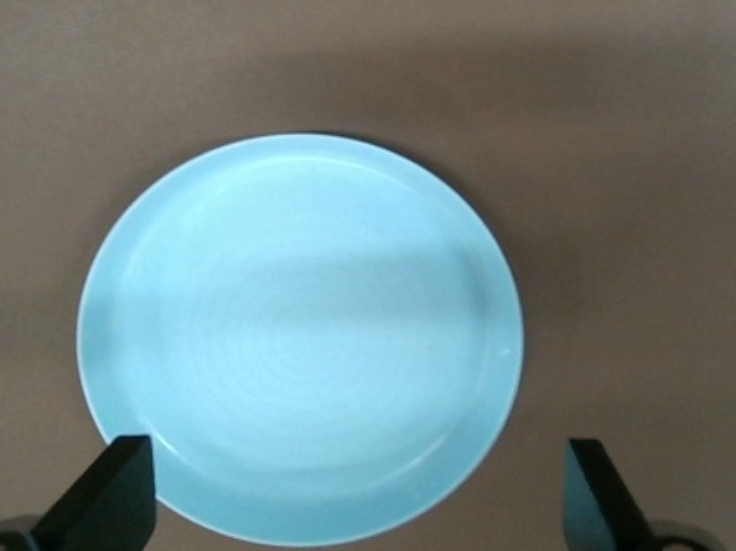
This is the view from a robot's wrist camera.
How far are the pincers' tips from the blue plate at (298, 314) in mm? about 148 millimeters
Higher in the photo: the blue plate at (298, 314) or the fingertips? the blue plate at (298, 314)
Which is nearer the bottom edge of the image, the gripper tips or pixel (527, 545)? pixel (527, 545)
